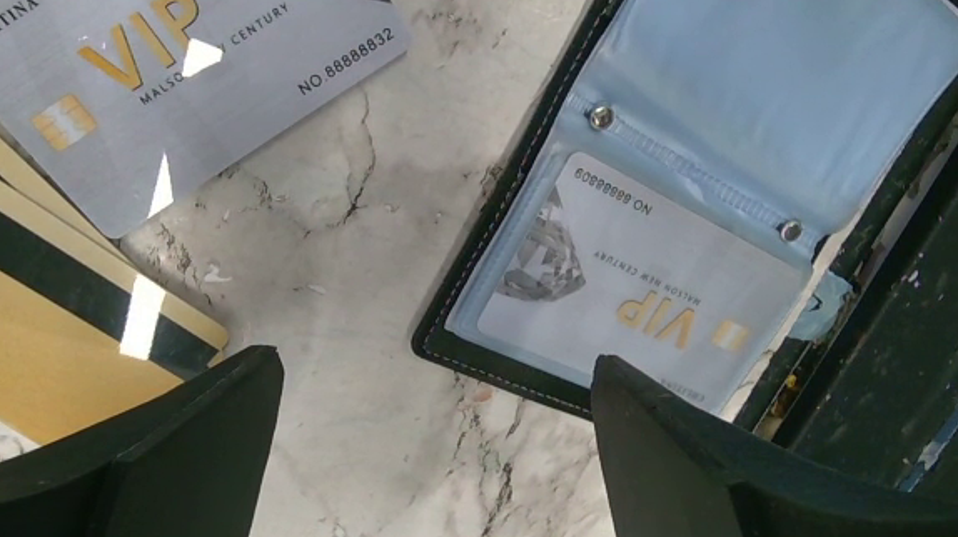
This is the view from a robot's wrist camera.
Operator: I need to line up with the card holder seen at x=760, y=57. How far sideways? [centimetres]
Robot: It's 8.3 cm to the right.
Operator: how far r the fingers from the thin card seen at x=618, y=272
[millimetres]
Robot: Around 65 mm, I'd say.
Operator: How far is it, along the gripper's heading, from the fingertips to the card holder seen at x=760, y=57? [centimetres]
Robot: About 7.0 cm.
